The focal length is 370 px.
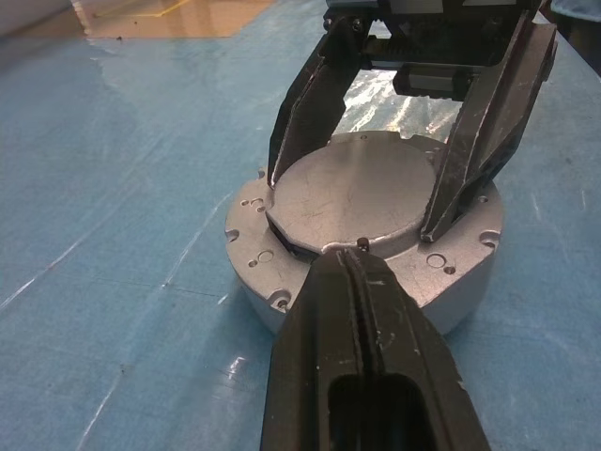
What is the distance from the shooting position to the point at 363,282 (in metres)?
0.078

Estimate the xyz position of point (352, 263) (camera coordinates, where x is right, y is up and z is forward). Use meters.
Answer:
(0.012, -0.009, 0.091)

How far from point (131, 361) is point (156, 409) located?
0.073ft

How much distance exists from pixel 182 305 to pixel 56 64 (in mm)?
378

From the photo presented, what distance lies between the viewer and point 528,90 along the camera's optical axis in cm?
10.8

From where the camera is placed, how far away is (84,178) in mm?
226

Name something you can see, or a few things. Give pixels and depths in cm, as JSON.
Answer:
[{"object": "motor housing", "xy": [469, 267], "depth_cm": 9.7}]

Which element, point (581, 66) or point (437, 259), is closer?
point (437, 259)

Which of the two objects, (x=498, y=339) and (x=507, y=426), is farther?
(x=498, y=339)

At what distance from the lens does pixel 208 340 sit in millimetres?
141

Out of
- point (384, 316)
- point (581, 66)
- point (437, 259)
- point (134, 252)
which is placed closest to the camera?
point (384, 316)

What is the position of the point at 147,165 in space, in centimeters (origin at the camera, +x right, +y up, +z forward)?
(-9.6, 3.9, 23.0)

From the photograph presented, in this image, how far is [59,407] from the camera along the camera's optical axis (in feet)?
0.414

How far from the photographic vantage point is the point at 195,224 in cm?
18.7

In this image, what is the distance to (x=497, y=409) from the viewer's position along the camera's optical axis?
0.118 meters

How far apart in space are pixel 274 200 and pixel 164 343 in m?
0.070

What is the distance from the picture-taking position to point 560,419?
0.114m

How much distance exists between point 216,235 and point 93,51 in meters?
0.362
